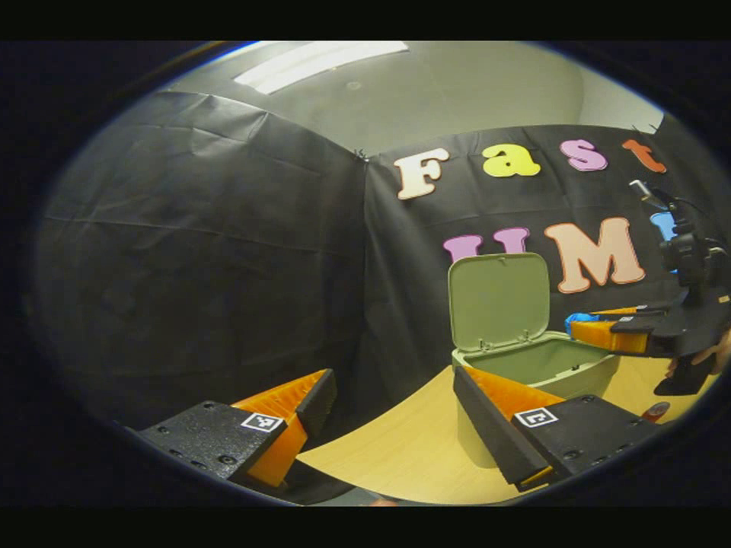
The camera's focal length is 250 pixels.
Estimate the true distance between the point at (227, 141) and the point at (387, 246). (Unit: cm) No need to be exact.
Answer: 79
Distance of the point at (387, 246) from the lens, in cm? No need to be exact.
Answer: 103
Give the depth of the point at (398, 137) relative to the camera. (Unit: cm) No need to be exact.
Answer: 139
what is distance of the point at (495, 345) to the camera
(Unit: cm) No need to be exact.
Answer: 35
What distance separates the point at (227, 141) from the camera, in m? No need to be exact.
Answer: 0.54
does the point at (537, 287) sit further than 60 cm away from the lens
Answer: no
